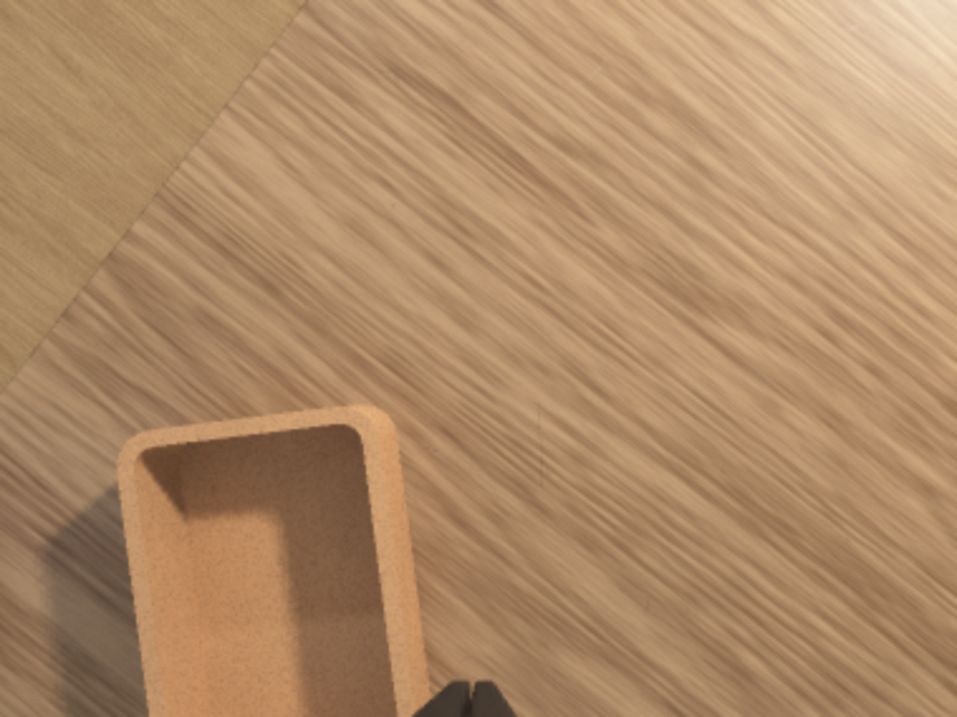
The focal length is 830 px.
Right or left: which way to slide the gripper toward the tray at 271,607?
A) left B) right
A
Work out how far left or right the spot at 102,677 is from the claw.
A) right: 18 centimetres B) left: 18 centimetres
B
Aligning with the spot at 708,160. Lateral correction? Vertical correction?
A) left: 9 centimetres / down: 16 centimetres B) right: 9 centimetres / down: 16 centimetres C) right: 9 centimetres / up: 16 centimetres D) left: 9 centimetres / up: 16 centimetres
C
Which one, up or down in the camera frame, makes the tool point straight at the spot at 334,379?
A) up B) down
A
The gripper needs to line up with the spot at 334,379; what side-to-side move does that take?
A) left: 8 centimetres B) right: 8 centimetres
A
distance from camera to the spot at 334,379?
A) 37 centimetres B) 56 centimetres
A
